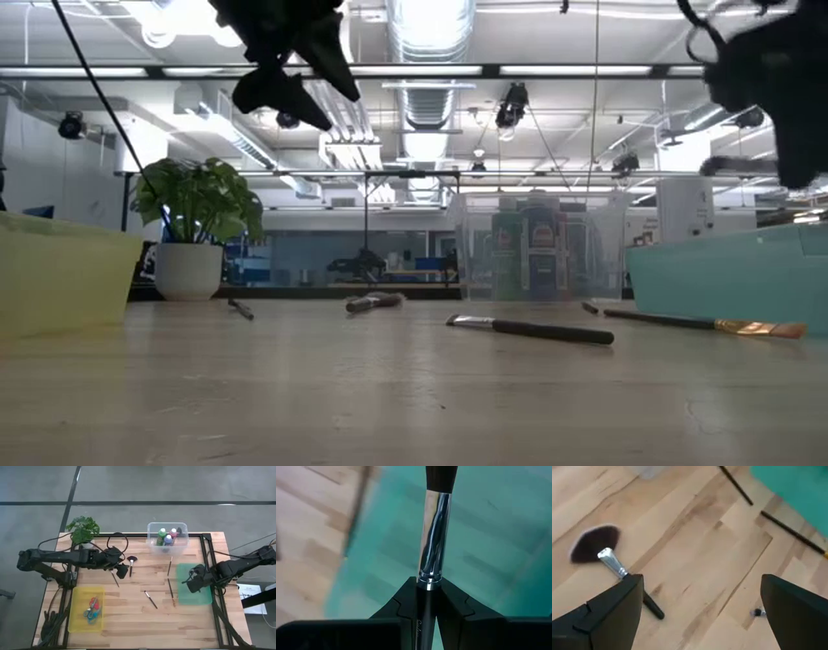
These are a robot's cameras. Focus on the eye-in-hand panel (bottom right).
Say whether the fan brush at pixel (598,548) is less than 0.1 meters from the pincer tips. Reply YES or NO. NO
